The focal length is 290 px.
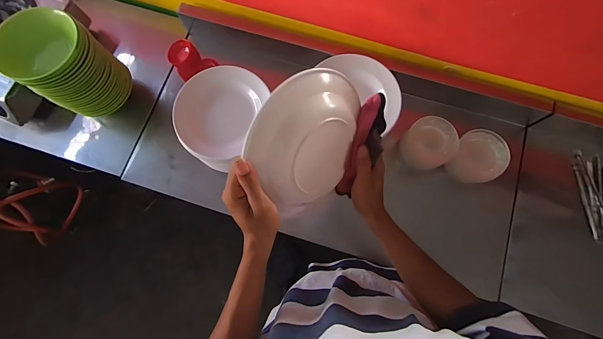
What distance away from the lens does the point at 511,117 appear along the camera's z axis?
0.811 m

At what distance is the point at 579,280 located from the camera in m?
0.764

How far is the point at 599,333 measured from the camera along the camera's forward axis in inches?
28.64

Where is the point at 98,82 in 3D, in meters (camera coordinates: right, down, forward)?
(-0.488, -0.209, 0.707)

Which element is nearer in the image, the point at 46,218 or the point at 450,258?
the point at 450,258

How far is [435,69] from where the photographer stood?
752 millimetres

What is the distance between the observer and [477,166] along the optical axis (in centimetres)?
70.7

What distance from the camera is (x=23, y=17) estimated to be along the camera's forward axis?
0.606 metres

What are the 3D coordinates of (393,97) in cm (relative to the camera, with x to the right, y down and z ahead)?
(20.8, -16.5, 66.1)

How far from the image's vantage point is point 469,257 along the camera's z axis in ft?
2.423

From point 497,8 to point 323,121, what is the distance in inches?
17.65

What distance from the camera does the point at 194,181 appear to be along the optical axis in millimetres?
800

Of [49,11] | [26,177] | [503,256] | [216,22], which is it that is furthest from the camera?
[26,177]

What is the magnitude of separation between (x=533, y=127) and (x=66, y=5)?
1319 mm

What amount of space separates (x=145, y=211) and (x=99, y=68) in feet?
3.201

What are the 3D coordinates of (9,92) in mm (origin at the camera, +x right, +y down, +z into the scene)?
(-754, -201, 760)

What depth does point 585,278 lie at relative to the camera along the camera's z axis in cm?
75.8

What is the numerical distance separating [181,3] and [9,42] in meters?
0.394

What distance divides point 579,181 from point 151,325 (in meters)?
1.881

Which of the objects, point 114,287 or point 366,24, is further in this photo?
point 114,287

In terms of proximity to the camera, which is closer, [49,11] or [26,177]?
[49,11]

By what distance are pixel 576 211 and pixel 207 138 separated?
974mm

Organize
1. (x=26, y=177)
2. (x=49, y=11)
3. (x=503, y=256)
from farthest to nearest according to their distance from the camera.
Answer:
1. (x=26, y=177)
2. (x=503, y=256)
3. (x=49, y=11)
